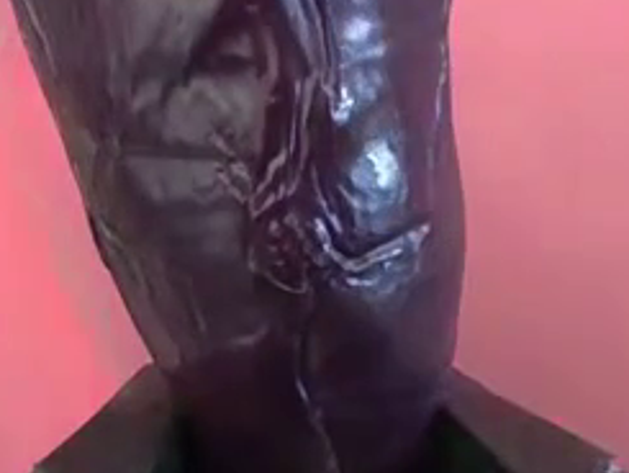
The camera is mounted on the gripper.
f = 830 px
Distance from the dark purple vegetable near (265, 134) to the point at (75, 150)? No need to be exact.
2 cm
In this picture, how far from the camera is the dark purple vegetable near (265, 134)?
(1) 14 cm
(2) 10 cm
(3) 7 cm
3
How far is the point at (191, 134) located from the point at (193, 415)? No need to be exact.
3 cm
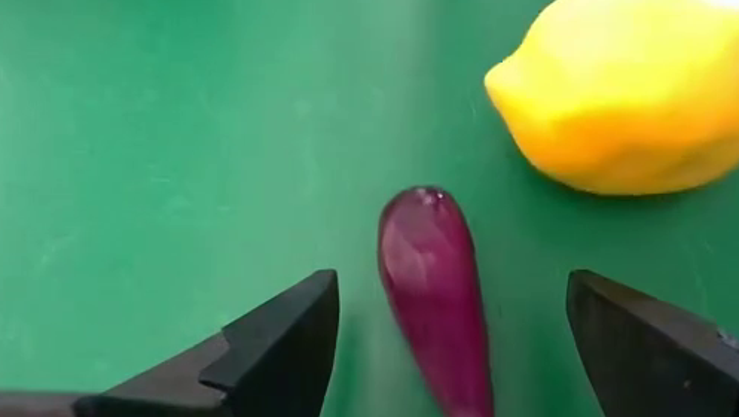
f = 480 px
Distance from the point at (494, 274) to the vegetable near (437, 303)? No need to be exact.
3 cm
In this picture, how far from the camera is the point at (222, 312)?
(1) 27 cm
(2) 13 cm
2
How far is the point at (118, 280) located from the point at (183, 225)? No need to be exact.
2 cm
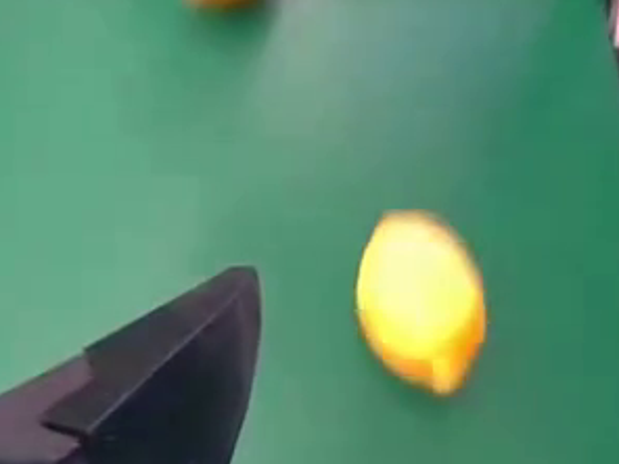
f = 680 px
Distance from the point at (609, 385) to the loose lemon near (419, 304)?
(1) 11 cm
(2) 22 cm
1
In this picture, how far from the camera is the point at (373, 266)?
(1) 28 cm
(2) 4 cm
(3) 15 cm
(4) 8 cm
1
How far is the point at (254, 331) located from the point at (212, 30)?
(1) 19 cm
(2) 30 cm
2
